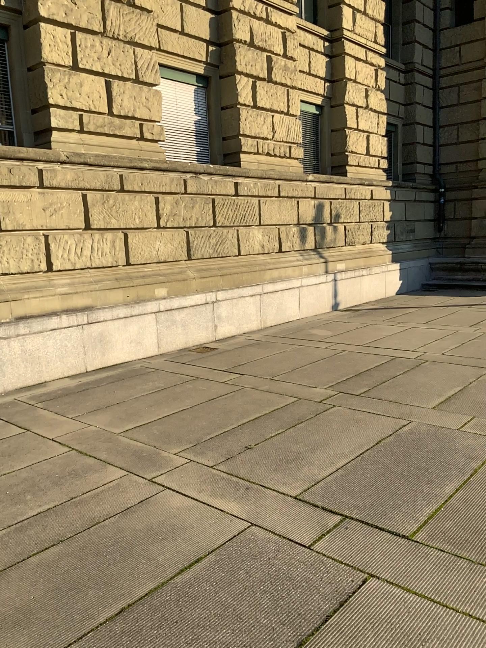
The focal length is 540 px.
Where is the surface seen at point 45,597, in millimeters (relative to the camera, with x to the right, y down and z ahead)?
(-908, 1297, 2488)

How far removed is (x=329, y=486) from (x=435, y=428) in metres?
1.33

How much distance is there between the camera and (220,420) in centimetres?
480

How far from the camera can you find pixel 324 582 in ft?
8.15

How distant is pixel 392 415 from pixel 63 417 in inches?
116

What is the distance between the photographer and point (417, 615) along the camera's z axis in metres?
2.18

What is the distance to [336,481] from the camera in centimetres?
351

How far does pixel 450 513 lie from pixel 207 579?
1.33 metres

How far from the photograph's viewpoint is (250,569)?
2609 millimetres

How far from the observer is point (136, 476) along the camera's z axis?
3736mm

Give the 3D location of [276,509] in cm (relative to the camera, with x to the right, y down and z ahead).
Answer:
(20, 114, 319)

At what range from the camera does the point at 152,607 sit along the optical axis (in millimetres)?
2379

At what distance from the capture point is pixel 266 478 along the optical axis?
11.8ft

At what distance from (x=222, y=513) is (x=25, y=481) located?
1.48 meters

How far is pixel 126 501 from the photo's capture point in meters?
3.37

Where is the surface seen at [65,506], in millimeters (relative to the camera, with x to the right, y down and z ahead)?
(-1094, 1177, 3342)
